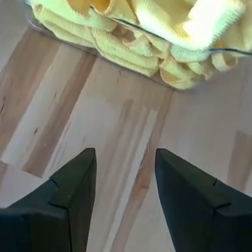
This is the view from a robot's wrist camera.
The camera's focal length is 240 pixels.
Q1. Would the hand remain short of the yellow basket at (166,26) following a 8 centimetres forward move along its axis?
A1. Yes

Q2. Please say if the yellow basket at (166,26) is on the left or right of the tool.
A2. Right

